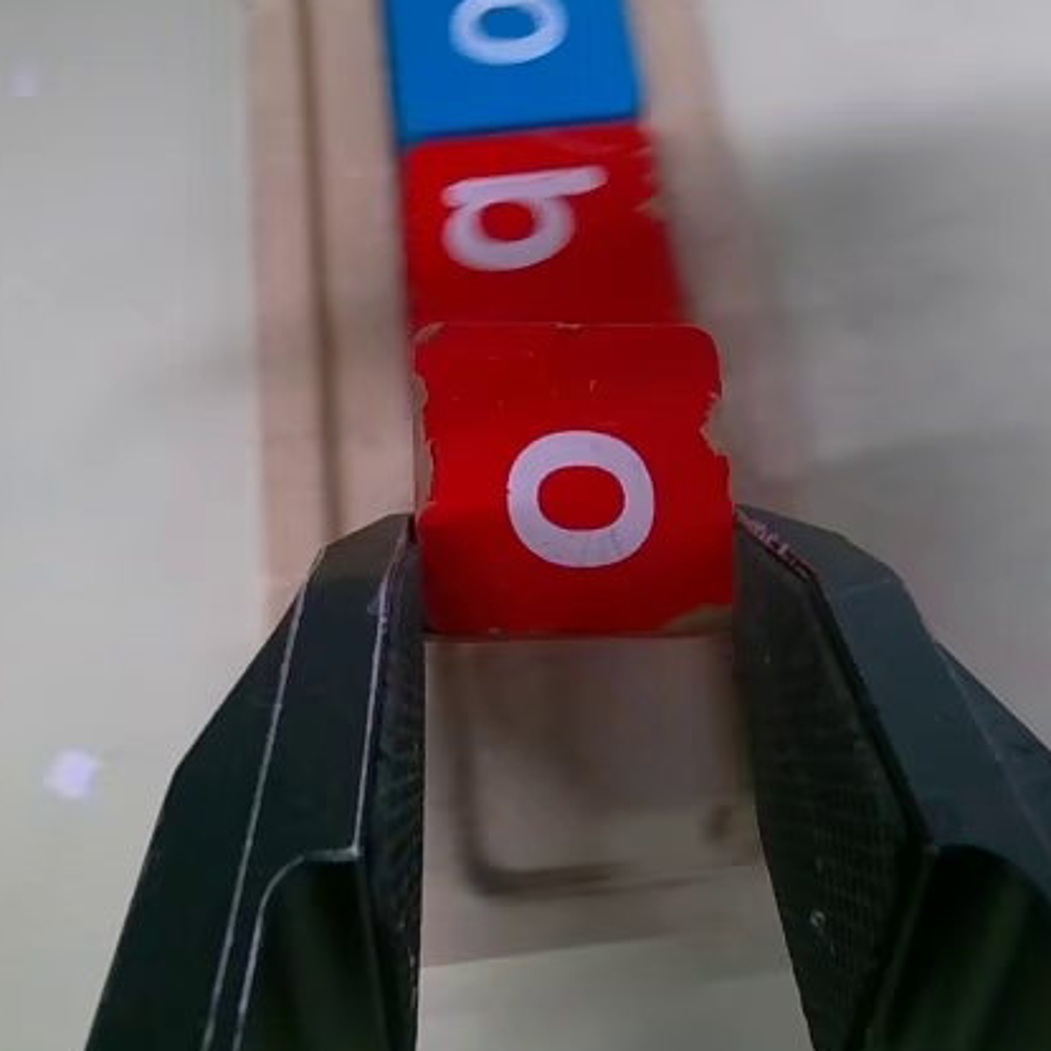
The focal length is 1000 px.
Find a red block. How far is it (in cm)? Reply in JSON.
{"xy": [576, 510], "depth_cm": 9.7}
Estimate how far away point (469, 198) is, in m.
0.123
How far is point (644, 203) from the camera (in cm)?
11.6
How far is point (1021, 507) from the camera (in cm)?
11.1
